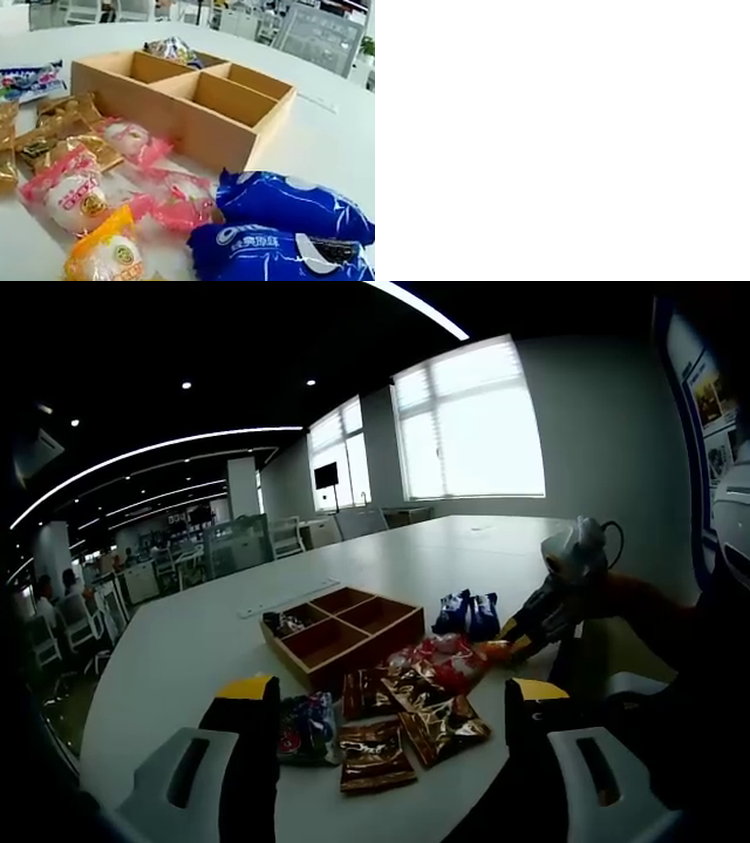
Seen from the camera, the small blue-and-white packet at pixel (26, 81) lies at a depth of 10 inches.
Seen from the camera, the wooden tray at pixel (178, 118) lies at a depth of 9 inches.
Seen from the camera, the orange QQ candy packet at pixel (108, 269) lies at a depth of 4 inches.
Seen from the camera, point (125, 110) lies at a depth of 10 inches.
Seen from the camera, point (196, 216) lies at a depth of 6 inches.
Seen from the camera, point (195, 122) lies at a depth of 9 inches.
